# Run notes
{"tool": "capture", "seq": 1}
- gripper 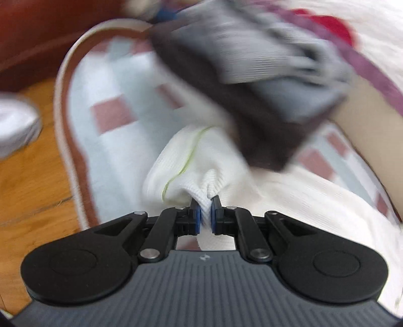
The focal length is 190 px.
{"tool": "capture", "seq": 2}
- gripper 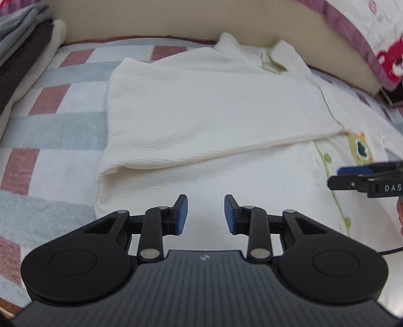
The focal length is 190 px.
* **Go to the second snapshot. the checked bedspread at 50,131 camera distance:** 199 mm
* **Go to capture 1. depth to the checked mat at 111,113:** 248 mm
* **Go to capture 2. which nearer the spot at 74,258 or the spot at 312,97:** the spot at 74,258
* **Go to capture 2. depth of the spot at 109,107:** 213 mm
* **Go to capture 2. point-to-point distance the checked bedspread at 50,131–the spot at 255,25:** 452 mm
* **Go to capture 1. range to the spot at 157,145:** 236 mm
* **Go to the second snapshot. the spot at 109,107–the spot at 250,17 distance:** 352 mm
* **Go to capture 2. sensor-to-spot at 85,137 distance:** 206 mm
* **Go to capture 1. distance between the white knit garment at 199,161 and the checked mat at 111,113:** 167 mm
